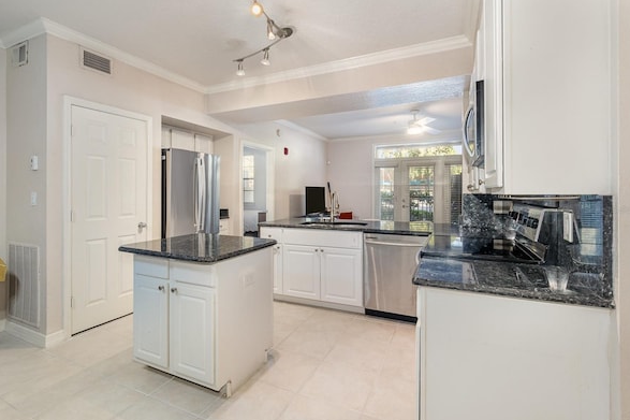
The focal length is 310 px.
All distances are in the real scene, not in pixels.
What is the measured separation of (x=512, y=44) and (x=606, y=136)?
44 centimetres

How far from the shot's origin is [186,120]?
3636 millimetres

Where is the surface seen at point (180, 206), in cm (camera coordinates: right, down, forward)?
(-152, -4, 342)

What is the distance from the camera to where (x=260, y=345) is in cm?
214

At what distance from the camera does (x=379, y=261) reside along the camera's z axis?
309 cm

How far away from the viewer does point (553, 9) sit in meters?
1.06

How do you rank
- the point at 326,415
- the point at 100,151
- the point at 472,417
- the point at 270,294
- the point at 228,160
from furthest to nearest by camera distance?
the point at 228,160 → the point at 100,151 → the point at 270,294 → the point at 326,415 → the point at 472,417

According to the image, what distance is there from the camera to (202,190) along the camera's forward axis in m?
3.60

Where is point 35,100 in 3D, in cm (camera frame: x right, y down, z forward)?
(-230, -90, 246)

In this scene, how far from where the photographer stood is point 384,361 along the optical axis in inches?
90.0

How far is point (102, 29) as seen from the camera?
251 centimetres

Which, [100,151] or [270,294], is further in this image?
[100,151]

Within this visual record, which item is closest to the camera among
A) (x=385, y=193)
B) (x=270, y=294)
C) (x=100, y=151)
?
(x=270, y=294)

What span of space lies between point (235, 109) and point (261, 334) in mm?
2656

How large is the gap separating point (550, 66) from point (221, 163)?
156 inches

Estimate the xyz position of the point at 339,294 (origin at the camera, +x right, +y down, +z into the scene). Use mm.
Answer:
(256, 897, 3256)

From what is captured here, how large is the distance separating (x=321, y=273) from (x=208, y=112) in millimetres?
2460

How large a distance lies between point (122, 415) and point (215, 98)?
3.34 meters

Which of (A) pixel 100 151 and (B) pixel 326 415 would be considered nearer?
(B) pixel 326 415

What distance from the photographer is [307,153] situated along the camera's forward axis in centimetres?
642

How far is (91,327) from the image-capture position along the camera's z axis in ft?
8.95

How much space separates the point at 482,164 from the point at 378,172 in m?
5.64

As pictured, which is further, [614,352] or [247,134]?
[247,134]
